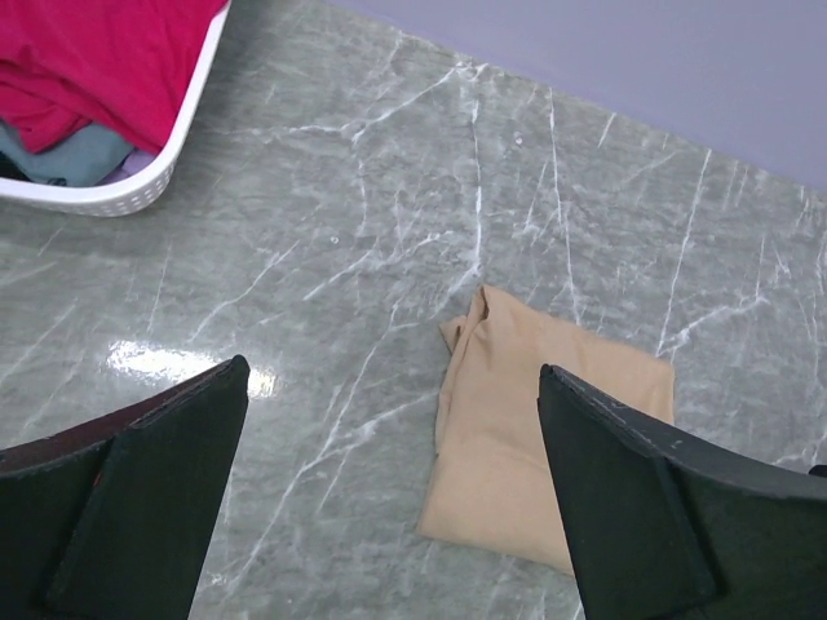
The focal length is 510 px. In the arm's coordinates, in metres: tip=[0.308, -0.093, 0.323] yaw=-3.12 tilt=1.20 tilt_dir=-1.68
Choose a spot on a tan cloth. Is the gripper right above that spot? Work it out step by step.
Tan cloth: pixel (492, 500)
Where the gripper would land: (292, 433)
Gap right in the picture ≈ 0.169 m
Gap up in the picture ≈ -0.054 m
Picture right, in the arm's axes = (cos(yaw), sin(yaw)) = (cos(-3.12), sin(-3.12)) = (-1.000, -0.022)
Picture up, in the arm's axes = (-sin(yaw), cos(yaw)) = (0.022, -1.000)
Move = gap right * picture right + gap up * picture up = 0.169 * (-1.000, -0.022) + (-0.054) * (0.022, -1.000) = (-0.170, 0.050) m
Goal = tip + move = (0.308, -0.093) + (-0.170, 0.050) = (0.138, -0.043) m
Length of the move = sqrt((-0.170)^2 + 0.050^2) = 0.177 m
Lined up (within 0.02 m)? 0.177 >= 0.02, so no
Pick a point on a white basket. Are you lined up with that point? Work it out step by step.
White basket: pixel (136, 193)
Where the gripper would land: (292, 433)
Gap right in the picture ≈ -0.139 m
Gap up in the picture ≈ 0.175 m
Picture right, in the arm's axes = (cos(yaw), sin(yaw)) = (cos(-3.12), sin(-3.12)) = (-1.000, -0.022)
Picture up, in the arm's axes = (-sin(yaw), cos(yaw)) = (0.022, -1.000)
Move = gap right * picture right + gap up * picture up = -0.139 * (-1.000, -0.022) + 0.175 * (0.022, -1.000) = (0.143, -0.172) m
Goal = tip + move = (0.308, -0.093) + (0.143, -0.172) = (0.451, -0.265) m
Length of the move = sqrt(0.143^2 + (-0.172)^2) = 0.224 m
Lined up (within 0.02 m)? 0.224 >= 0.02, so no
